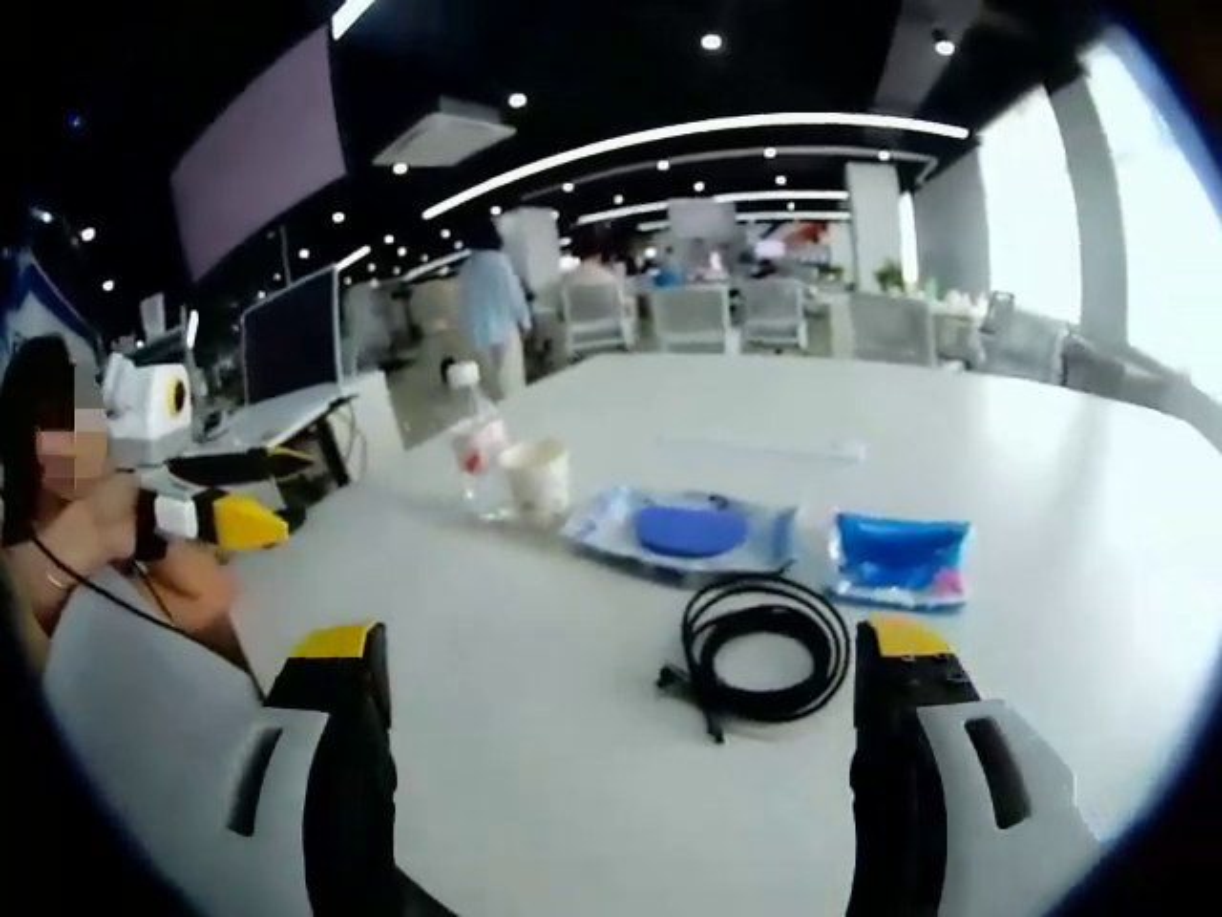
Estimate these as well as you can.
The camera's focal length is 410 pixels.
Query: For someone opposite the camera, to bring the dark monitor at (291, 333) closer to the blue packet at (892, 562), should I say move it to your left or right?
Result: left
Query: If the arm must approach the dark monitor at (291, 333) from the side without crossing over the paper cup at (537, 463) in the image, should it come from the right or left?
Result: left
Query: Which side of the blue disc at (669, 530), left or right in the camera view, faces away from the blue packet at (892, 562)?
Result: left
Query: Which direction should the dark monitor at (291, 333) be pushed, toward the camera or away from the camera, so it ends up the same distance from the lens as the blue disc at (669, 530)?
Result: toward the camera
